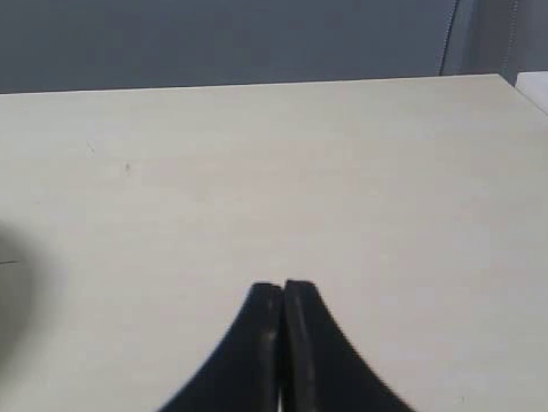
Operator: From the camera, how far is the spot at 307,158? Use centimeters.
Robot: Approximately 53.6 cm.
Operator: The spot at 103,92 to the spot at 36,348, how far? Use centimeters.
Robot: roughly 37.6 cm
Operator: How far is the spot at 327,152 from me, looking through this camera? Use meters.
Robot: Approximately 0.546 m.
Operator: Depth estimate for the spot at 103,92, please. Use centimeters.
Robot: 65.7 cm from the camera.
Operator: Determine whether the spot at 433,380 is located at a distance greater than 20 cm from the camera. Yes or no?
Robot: yes
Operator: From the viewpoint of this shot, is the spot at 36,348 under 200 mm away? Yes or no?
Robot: no
